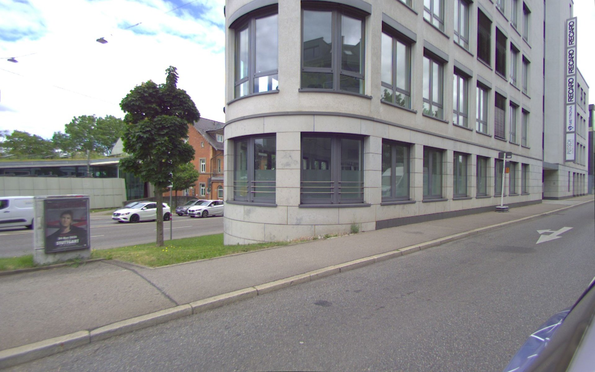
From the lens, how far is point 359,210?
8922mm

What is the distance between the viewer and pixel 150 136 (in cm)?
1093

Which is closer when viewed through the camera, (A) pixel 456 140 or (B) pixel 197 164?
(A) pixel 456 140

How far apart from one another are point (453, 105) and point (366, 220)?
24.2ft

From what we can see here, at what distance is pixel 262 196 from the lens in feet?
30.1

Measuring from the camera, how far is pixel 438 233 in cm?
870

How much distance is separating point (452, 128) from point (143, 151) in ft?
40.5

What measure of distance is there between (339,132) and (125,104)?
790cm

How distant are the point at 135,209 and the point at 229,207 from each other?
15.2 metres

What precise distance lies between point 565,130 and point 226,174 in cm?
3429

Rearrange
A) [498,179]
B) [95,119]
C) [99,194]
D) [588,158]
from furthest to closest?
[95,119]
[588,158]
[99,194]
[498,179]

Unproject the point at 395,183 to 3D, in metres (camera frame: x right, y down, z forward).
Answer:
(3.45, 0.02, 10.40)

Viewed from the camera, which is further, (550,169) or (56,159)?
(56,159)

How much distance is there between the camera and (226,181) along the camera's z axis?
33.3ft

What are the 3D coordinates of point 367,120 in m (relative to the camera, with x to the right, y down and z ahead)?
(2.18, -1.76, 9.07)

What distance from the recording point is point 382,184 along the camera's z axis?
33.0ft

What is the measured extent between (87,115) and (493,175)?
68.1 metres

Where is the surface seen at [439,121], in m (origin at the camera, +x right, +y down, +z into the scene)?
(5.72, -2.29, 12.09)

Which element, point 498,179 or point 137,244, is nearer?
point 137,244

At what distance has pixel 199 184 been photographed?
43433mm

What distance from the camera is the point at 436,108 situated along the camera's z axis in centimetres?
1304

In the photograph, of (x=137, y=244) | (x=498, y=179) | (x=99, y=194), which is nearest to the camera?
(x=137, y=244)

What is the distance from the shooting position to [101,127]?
57930mm
